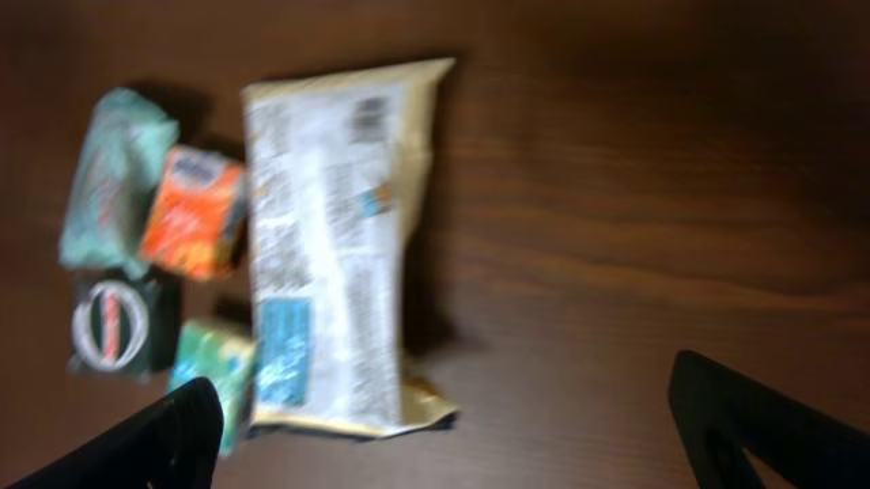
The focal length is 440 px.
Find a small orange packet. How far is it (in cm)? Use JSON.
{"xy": [200, 201], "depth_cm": 26.5}
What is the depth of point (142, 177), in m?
0.277
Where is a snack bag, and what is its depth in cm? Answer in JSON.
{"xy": [215, 348], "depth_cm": 26.7}
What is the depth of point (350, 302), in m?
0.231
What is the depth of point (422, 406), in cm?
22.0
